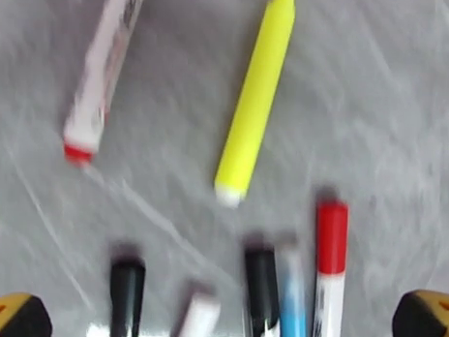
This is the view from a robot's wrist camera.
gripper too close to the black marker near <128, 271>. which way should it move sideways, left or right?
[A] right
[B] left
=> A
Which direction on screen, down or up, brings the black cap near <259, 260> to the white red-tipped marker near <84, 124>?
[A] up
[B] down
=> A
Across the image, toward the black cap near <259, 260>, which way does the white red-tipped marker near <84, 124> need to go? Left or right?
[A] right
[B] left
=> A
